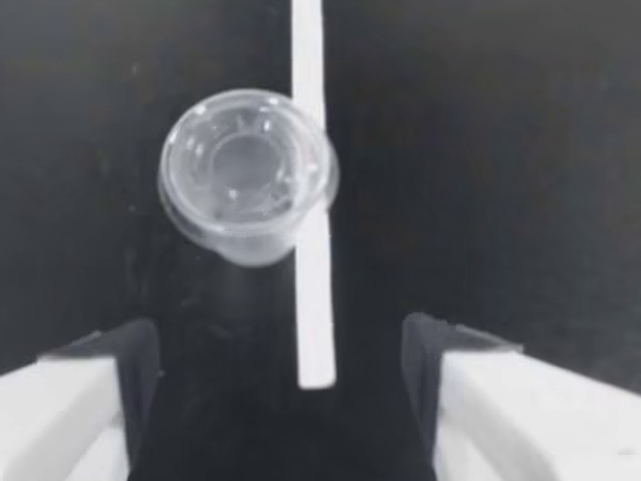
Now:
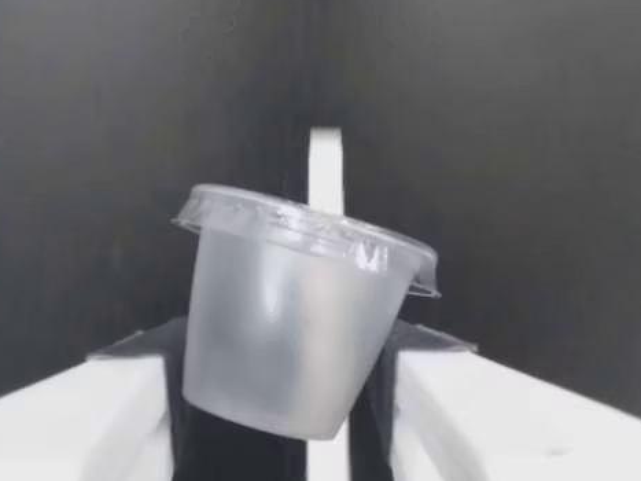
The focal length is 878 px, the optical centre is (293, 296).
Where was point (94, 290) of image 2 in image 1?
[122, 83]
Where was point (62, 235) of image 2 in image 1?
[92, 39]
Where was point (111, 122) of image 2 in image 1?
out of view
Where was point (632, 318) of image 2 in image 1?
[571, 84]
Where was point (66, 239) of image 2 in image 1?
[96, 42]
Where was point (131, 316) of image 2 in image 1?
[153, 102]
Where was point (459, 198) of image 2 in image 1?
out of view
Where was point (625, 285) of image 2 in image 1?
[567, 57]
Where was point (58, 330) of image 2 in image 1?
[95, 116]
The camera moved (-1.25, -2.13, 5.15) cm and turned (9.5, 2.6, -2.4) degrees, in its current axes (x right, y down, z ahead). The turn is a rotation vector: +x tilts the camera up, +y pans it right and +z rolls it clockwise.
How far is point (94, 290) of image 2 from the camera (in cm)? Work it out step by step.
Match in image 1: (122, 83)
Lens distortion: small
Corrected for the turn = (122, 83) rotated by (-9.5, -2.6, 2.4) degrees = (91, 224)
Shift in y = 224 - 290 = -66 px
Pixels from centre = 224 - 296 = -72 px
Depth = (focal length * move down - pixels from centre * move ahead) / shift = (878 * (-2.13) - (-72) * 5.15) / (-66) = (-1870.14 - (-370.8)) / (-66) = -1499.34 / (-66) = 22.7 cm
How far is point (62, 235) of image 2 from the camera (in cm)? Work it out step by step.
Match in image 1: (92, 39)
Lens distortion: small
Corrected for the turn = (92, 39) rotated by (-9.5, -2.6, 2.4) degrees = (65, 180)
Shift in y = 180 - 235 = -55 px
Pixels from centre = 180 - 296 = -116 px
Depth = (focal length * move down - pixels from centre * move ahead) / shift = (878 * (-2.13) - (-116) * 5.15) / (-55) = (-1870.14 - (-597.4)) / (-55) = -1272.74 / (-55) = 23.1 cm
